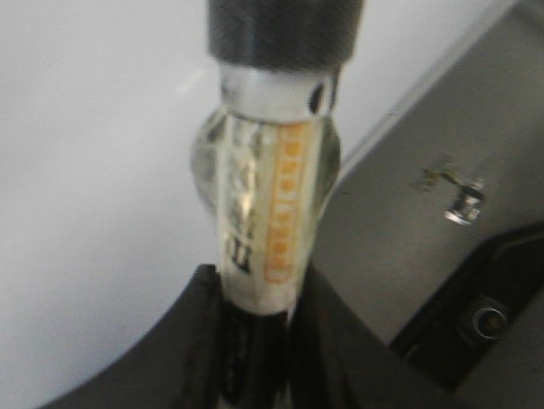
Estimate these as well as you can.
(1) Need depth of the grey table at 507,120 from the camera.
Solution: Approximately 107.4 cm
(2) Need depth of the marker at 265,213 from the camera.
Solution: Approximately 9.0 cm
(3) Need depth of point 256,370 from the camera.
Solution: Approximately 11.3 cm
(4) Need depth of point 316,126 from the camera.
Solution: Approximately 8.3 cm
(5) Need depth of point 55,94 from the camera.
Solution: Approximately 23.5 cm
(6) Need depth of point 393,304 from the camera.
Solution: Approximately 103.9 cm
